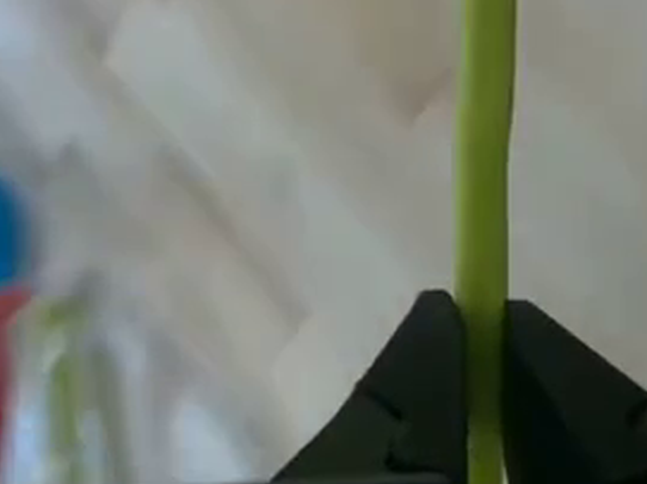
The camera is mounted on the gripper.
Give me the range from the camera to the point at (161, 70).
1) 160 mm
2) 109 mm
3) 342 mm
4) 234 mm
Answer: 3)
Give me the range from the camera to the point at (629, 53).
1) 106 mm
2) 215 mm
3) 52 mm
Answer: 2)
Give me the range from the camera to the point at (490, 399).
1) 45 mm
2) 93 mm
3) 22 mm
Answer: 2)
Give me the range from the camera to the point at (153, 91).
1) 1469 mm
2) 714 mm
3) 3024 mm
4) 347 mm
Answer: 4)
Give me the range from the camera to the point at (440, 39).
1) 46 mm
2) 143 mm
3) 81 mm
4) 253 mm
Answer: 4)
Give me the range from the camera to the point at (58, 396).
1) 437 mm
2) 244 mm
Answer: 1)
